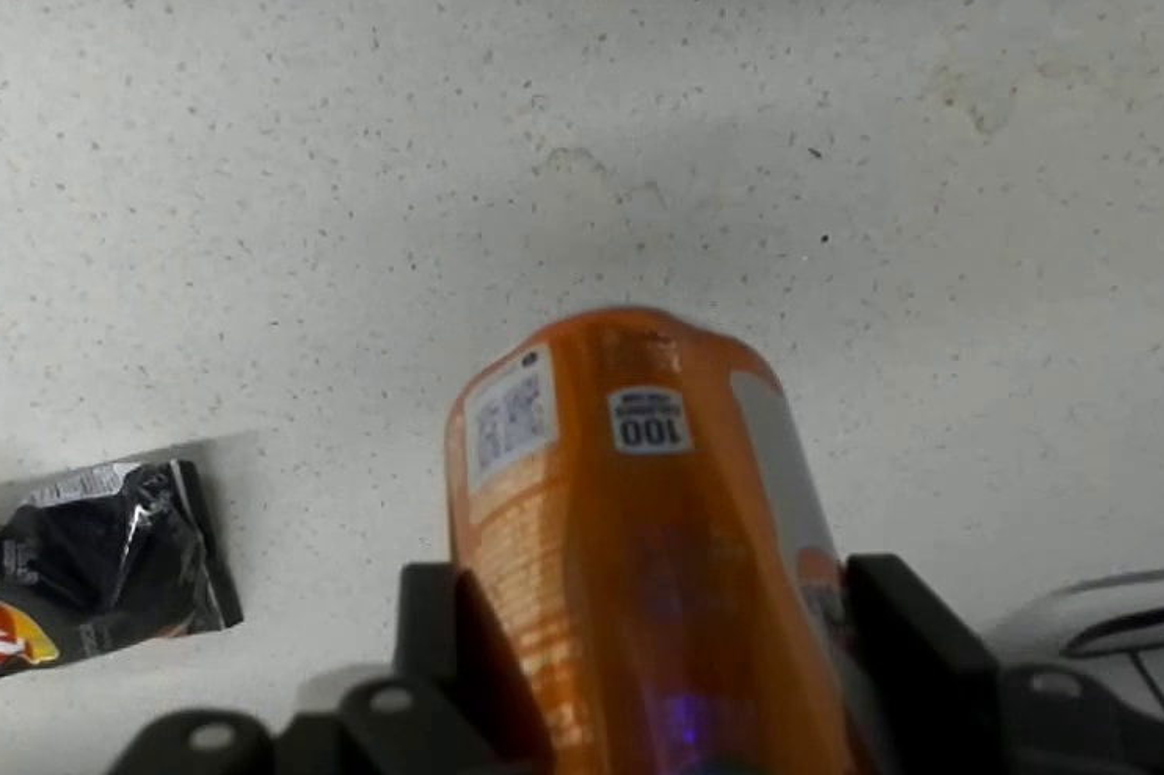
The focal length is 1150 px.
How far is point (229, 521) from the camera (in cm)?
50.3
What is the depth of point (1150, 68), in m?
0.379
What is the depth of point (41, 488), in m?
0.486
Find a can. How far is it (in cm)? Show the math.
Position in the image: (643, 498)
Edge pixels: (490, 668), (838, 561)
Span in the image = sqrt((838 - 490)^2 + (668 - 561)^2) = 364 px
Real span ≈ 4.7 cm
Depth = focal length * real span / span in the image = 1150 * 4.7 / 364 = 14.8 cm
